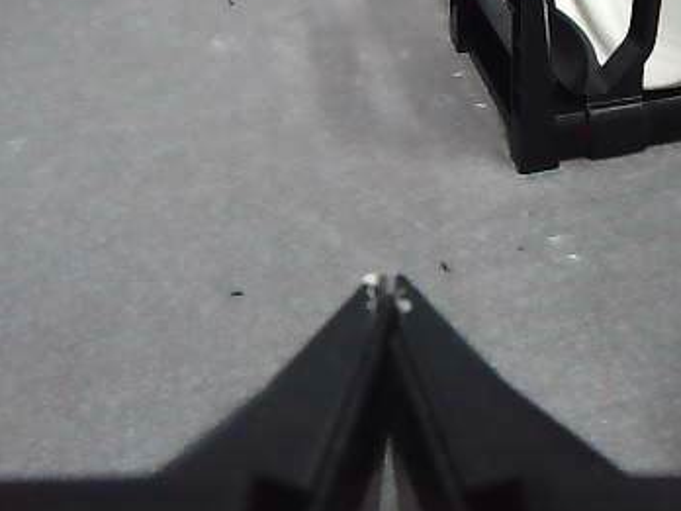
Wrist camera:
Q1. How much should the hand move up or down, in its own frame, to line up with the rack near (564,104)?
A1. 4.7 centimetres down.

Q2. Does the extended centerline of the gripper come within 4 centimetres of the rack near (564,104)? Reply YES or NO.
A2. NO.

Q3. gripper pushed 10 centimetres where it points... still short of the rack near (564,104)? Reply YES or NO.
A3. YES.

